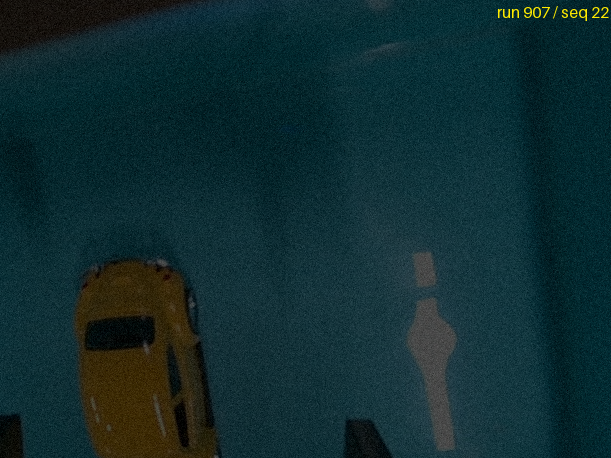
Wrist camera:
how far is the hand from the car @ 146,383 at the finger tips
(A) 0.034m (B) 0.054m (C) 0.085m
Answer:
(A) 0.034m
